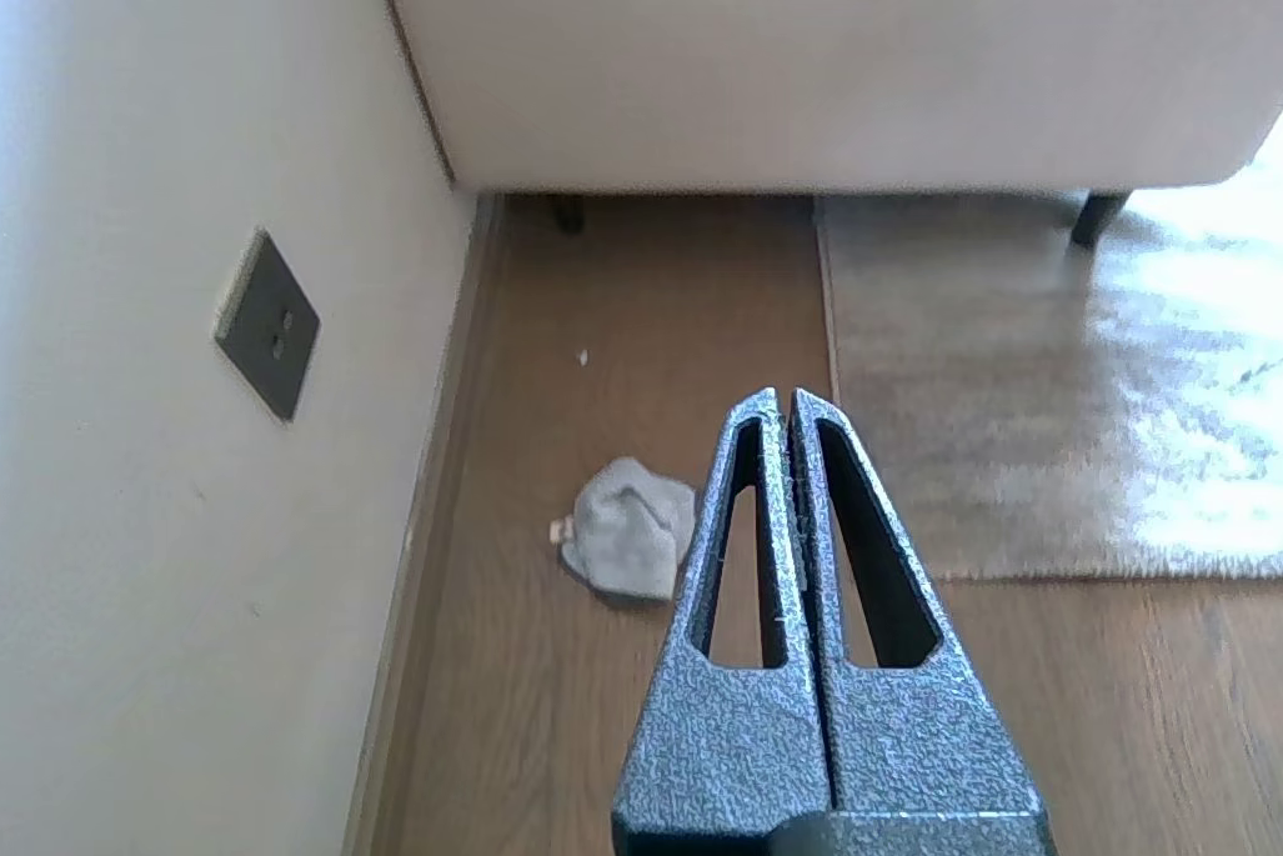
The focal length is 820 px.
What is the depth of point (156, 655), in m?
0.39
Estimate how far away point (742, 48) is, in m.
0.71
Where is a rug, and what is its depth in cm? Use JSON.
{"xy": [1162, 411], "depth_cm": 88.1}
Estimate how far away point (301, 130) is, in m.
0.53
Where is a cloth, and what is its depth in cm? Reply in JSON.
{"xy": [627, 536], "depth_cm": 75.9}
